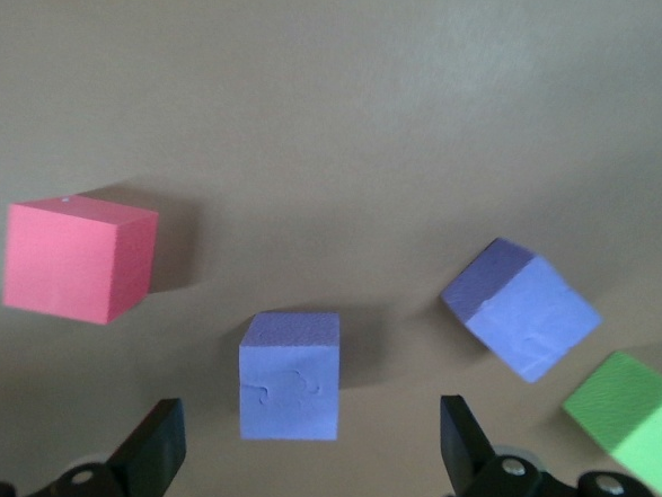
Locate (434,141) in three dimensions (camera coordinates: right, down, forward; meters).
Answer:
(0.069, -0.071, 0.287)

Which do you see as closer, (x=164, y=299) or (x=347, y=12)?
(x=347, y=12)

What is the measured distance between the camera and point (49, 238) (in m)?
0.240

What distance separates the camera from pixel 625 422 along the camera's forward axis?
0.273 meters

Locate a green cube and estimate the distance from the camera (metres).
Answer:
(644, 422), 0.263 metres

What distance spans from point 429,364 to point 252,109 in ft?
0.714

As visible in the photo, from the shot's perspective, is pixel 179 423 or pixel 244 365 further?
pixel 244 365

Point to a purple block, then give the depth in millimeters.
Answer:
[291, 373], 255 millimeters

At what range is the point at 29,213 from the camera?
237mm

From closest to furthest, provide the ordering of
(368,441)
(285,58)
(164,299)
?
(285,58), (164,299), (368,441)

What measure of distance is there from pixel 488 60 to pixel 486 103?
27mm

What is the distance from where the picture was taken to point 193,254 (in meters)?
0.304

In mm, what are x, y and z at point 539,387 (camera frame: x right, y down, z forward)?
(156, 104, 322)

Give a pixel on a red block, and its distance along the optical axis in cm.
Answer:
(80, 257), 24.2 cm

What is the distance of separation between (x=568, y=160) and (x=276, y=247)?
207mm

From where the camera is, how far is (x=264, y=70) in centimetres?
28.0

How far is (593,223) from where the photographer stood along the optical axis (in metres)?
0.298

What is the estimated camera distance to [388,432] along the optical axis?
1.085 feet

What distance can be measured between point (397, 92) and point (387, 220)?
84mm

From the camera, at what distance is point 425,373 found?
1.052 ft
